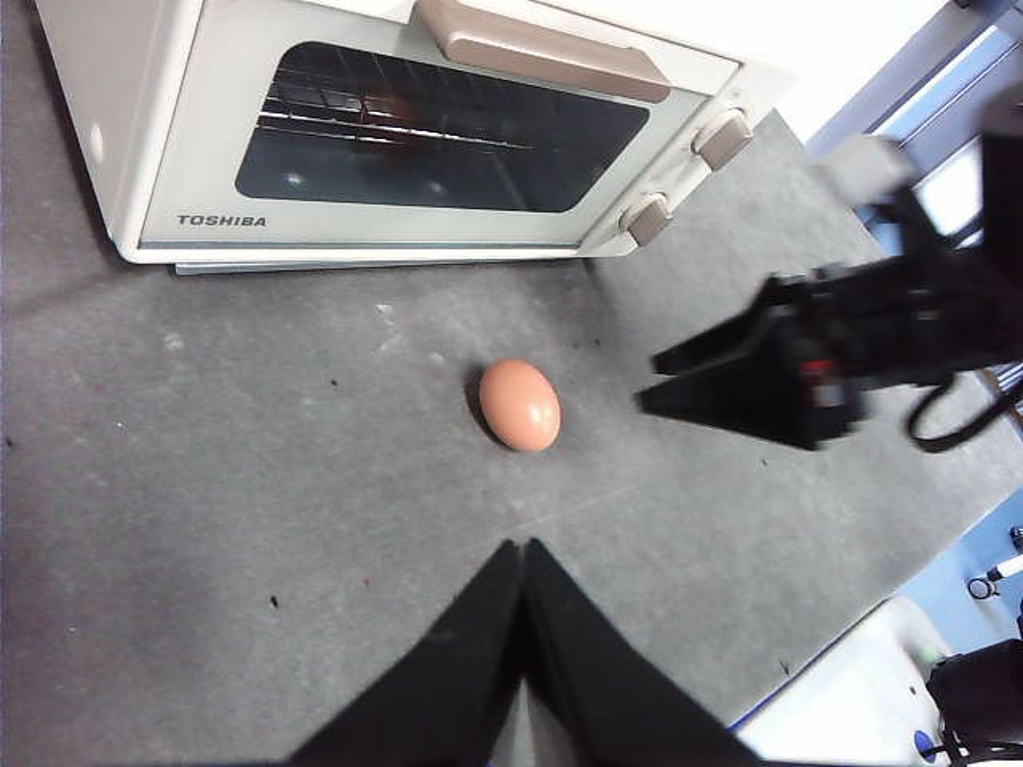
(1) After exchanging the positions of the egg seen at (521, 406) and the oven seen at (191, 128), would the camera see the oven seen at (191, 128) as the more distant of the two?
A. no B. yes
Solution: B
(2) In the camera's image, would moving the oven seen at (191, 128) straight to the left head it toward the egg seen at (521, 406)?
A. yes B. no
Solution: B
(3) Cropping steadily from the left border, which object starts losing pixels first: the egg seen at (521, 406) or the oven seen at (191, 128)?
A. the egg B. the oven
Solution: B
(4) If the egg seen at (521, 406) and the oven seen at (191, 128) were lined up directly in front of the lens without changing how far each is from it, which would stay fully visible, the oven seen at (191, 128) or the egg seen at (521, 406)?
A. the oven B. the egg
Solution: A
